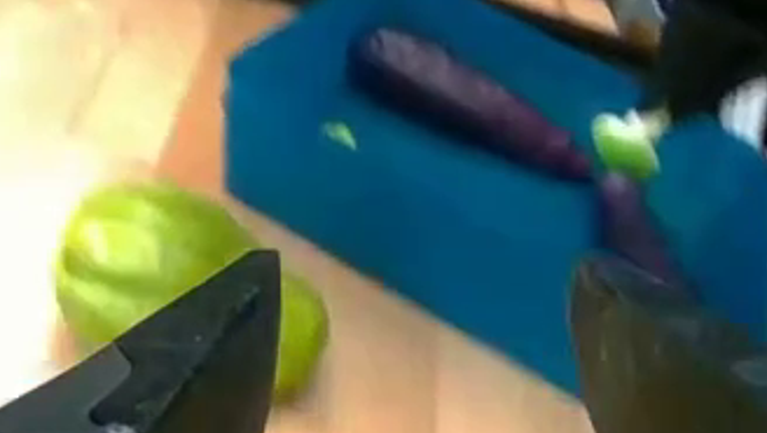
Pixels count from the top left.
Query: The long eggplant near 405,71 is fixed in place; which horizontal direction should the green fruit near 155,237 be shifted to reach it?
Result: right
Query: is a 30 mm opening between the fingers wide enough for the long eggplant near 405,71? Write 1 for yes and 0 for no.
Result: 0
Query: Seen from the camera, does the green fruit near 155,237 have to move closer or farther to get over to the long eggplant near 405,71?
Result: farther
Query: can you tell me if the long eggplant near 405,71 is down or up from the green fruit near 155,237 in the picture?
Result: up
